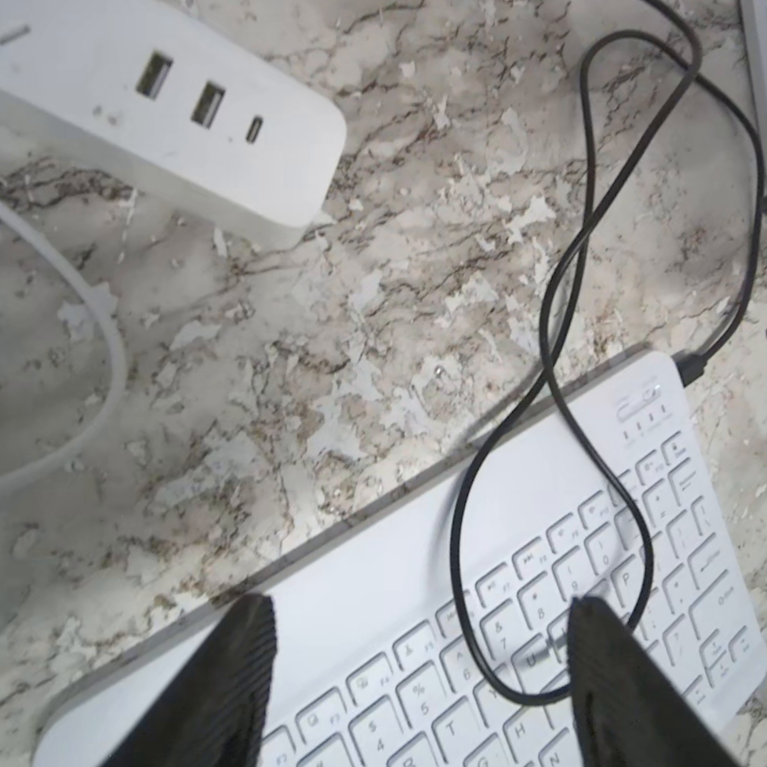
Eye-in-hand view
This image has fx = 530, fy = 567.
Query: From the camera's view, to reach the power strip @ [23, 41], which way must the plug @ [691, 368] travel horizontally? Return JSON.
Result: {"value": "left"}
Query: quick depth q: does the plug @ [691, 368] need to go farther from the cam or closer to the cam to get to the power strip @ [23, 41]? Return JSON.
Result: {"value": "closer"}
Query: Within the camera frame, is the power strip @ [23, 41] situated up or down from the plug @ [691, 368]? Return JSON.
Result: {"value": "up"}
